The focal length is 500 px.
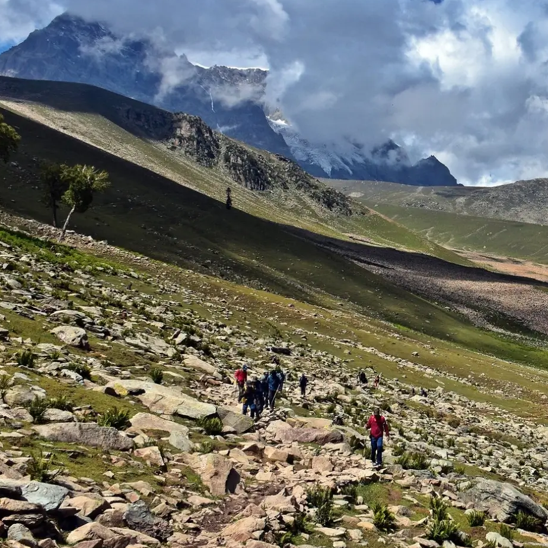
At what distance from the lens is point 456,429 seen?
29643mm

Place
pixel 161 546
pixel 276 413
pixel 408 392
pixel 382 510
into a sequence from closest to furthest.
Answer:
pixel 161 546
pixel 382 510
pixel 276 413
pixel 408 392

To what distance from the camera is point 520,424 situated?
3575cm

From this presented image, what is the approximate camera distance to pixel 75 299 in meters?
29.6

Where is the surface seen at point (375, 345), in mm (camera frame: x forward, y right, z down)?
(50917, 10167, 7147)

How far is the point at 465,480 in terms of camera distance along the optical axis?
57.7 ft

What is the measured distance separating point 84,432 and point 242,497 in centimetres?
430

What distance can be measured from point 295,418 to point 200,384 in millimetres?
4746

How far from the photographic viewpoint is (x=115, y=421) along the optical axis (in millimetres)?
14235

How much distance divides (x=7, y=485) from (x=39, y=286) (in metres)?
22.5

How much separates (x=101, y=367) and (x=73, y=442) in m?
7.39

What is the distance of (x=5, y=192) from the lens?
74.3 m

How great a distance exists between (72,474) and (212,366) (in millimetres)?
15430

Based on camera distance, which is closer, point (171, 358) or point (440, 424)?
point (171, 358)

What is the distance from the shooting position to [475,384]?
154 ft

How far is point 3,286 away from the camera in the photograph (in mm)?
25935

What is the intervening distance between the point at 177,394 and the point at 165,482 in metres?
6.69

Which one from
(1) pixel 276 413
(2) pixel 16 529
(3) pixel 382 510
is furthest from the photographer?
(1) pixel 276 413

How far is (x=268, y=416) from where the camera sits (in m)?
21.1

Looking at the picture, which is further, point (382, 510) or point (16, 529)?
point (382, 510)

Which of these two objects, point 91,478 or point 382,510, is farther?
point 382,510

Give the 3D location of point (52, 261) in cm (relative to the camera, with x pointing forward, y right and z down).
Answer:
(3881, -1712, -98)

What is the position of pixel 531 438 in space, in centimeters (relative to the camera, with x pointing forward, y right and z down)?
(3228, 1615, 1034)
